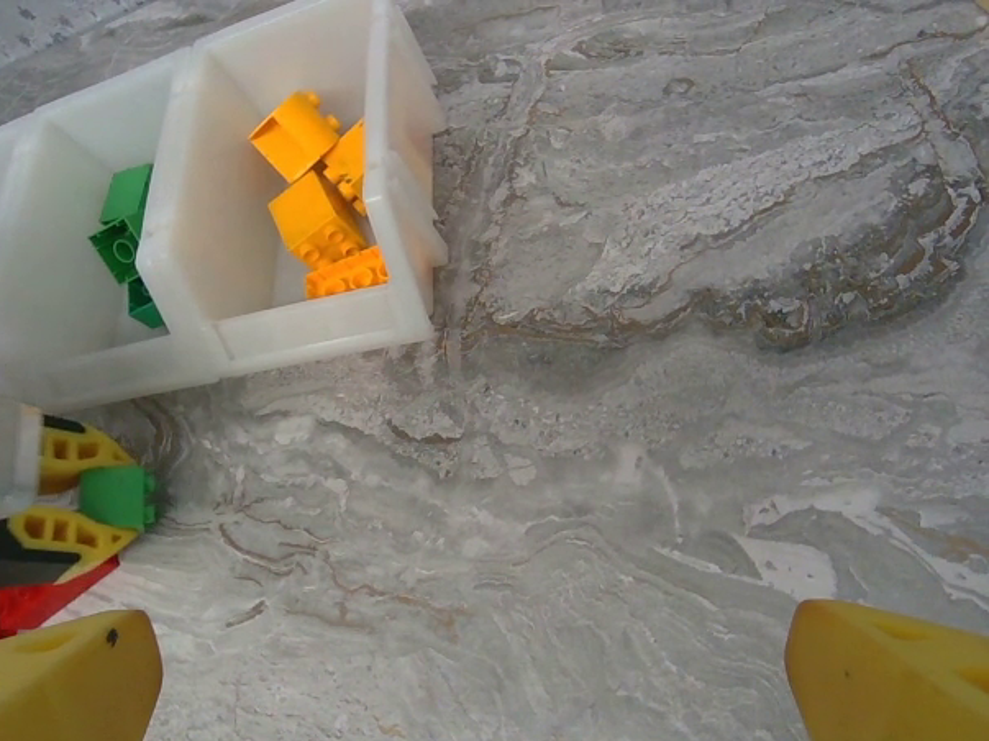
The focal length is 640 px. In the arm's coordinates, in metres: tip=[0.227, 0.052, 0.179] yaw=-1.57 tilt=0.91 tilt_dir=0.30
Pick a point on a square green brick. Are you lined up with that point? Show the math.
Square green brick: at (115, 495)
Going straight down, the gripper lands at: (636, 654)
Offset right in the picture ≈ -0.242 m
Offset up in the picture ≈ 0.078 m
Picture right, in the arm's axes = (cos(yaw), sin(yaw)) = (cos(-1.57), sin(-1.57)) = (0.001, -1.000)
Picture up, in the arm's axes = (-sin(yaw), cos(yaw)) = (1.000, 0.001)
Move = offset right × picture right + offset up × picture up = -0.242 × (0.001, -1.000) + 0.078 × (1.000, 0.001) = (0.078, 0.242) m
New position = tip + move = (0.227, 0.052) + (0.078, 0.242) = (0.305, 0.294) m
Distance to move = √(0.078² + 0.242²) = 0.254 m
Lined up (within 0.02 m)? 0.254 ≥ 0.02, so no
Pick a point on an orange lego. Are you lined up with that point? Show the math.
Orange lego: at (294, 135)
Going straight down, the gripper lands at: (636, 654)
Offset right in the picture ≈ -0.138 m
Offset up in the picture ≈ 0.255 m
Picture right, in the arm's axes = (cos(yaw), sin(yaw)) = (cos(-1.57), sin(-1.57)) = (0.001, -1.000)
Picture up, in the arm's axes = (-sin(yaw), cos(yaw)) = (1.000, 0.001)
Move = offset right × picture right + offset up × picture up = -0.138 × (0.001, -1.000) + 0.255 × (1.000, 0.001) = (0.255, 0.138) m
New position = tip + move = (0.227, 0.052) + (0.255, 0.138) = (0.482, 0.190) m
Distance to move = √(0.255² + 0.138²) = 0.290 m
Lined up (within 0.02 m)? 0.290 ≥ 0.02, so no
